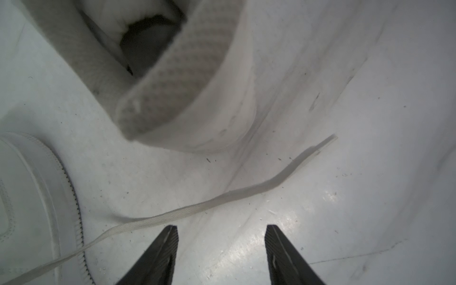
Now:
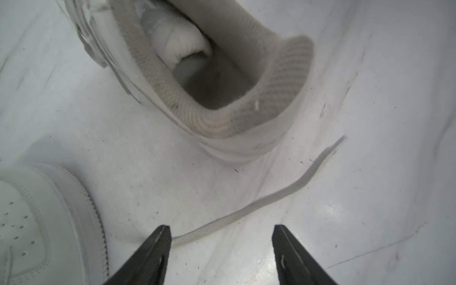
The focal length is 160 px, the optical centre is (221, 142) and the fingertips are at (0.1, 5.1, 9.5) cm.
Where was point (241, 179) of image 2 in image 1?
[213, 169]
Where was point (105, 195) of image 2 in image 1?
[78, 170]
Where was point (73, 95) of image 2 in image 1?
[44, 61]
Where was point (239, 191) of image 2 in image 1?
[209, 181]
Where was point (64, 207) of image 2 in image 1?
[32, 180]
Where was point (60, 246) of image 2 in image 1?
[26, 218]
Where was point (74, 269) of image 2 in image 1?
[42, 238]
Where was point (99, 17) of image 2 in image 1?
out of view
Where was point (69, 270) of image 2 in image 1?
[35, 239]
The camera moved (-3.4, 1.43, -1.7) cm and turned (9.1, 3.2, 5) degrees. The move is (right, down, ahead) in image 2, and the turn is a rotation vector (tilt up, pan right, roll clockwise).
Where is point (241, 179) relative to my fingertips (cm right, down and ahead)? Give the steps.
In image 1: (213, 169)
Lens distortion: small
Without the rotation = (213, 169) rotated by (-9.1, -3.2, -5) degrees = (207, 197)
Shift in x = 207 - 241 = -34 px
Pixels from centre = 207 - 221 = -14 px
Depth = (focal length · move right - pixels from centre · move ahead) / shift = (160 · (-3.4) - (-14) · (-1.7)) / (-34) = (-544 - 23.8) / (-34) = -567.8 / (-34) = 16.7 cm
Right of the camera ≈ 2.2 cm
Down from the camera ≈ 3.6 cm
From the fingertips = (right, down, depth) - fingertips = (2.2, 3.6, 16.7) - (0.1, 5.1, 9.5) = (2.1, -1.5, 7.2) cm
Would closing now pinch that exact spot? no
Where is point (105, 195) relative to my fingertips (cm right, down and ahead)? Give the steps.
In image 1: (78, 170)
Lens distortion: small
Without the rotation = (78, 170) rotated by (-9.1, -3.2, -5) degrees = (58, 214)
Shift in x = 58 - 105 = -47 px
Pixels from centre = 58 - 221 = -163 px
Depth = (focal length · move right - pixels from centre · move ahead) / shift = (160 · (-3.4) - (-163) · (-1.7)) / (-47) = (-544 - 277.1) / (-47) = -821.1 / (-47) = 17.5 cm
Right of the camera ≈ -12.7 cm
Down from the camera ≈ 5.4 cm
From the fingertips = (right, down, depth) - fingertips = (-12.7, 5.4, 17.5) - (0.1, 5.1, 9.5) = (-12.8, 0.3, 8.0) cm
Would closing now pinch that exact spot? no
